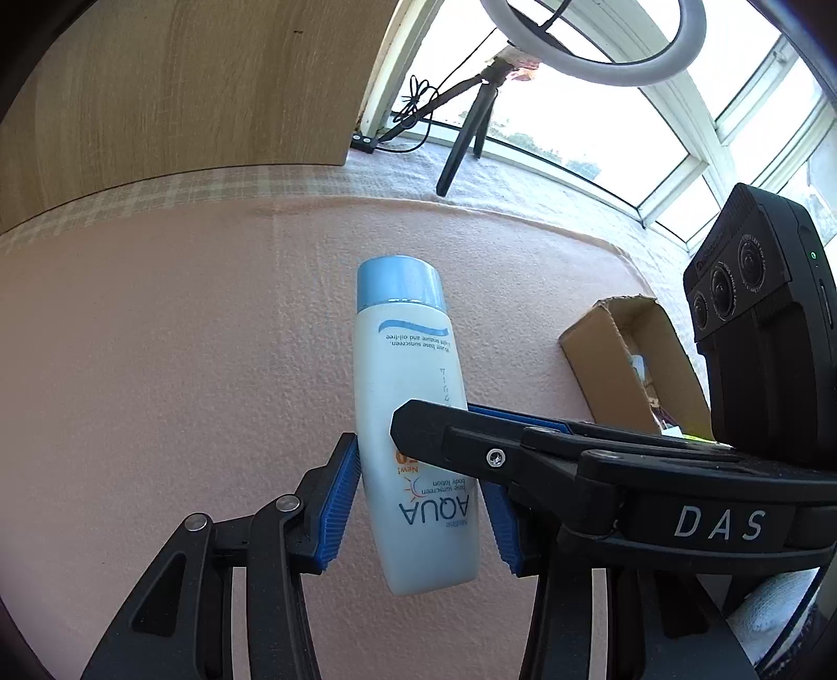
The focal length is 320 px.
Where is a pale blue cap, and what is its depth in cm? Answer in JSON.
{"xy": [391, 277], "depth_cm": 13.3}
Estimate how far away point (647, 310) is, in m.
0.333
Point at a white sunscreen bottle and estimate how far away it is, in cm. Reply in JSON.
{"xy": [422, 508], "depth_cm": 9.7}
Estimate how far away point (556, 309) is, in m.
0.314
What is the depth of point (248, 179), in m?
0.246
